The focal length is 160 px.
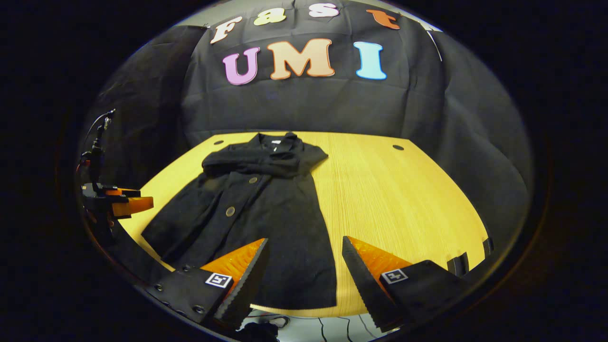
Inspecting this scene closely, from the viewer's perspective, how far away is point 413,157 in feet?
1.640

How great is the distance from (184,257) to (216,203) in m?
0.152

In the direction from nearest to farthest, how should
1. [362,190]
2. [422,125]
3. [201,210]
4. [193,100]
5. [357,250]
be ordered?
[357,250], [201,210], [362,190], [422,125], [193,100]

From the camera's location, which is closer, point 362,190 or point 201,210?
point 201,210

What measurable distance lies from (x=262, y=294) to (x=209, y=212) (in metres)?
0.203

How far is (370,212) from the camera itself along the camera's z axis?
0.287 metres

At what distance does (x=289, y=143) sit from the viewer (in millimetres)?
551

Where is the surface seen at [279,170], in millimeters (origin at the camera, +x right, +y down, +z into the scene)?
(-52, -43, 379)

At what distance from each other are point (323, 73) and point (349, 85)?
0.151 m

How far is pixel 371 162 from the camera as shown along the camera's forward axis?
1.559ft

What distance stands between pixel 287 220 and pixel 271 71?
0.902 m

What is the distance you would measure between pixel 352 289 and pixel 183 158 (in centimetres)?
77.8

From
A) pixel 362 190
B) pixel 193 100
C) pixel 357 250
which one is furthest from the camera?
pixel 193 100

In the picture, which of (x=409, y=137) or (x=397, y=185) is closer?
(x=397, y=185)

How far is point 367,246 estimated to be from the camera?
0.394 ft

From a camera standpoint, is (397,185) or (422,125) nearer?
(397,185)

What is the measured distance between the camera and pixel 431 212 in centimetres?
26.9

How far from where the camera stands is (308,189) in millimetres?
348

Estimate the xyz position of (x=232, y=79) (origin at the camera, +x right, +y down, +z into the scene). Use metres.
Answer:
(-0.436, -0.765, 0.697)

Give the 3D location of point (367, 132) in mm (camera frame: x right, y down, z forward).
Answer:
(371, -334, 764)

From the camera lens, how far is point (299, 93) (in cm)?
71.6

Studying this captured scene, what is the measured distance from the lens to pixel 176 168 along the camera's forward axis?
472mm

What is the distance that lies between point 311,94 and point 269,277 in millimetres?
886
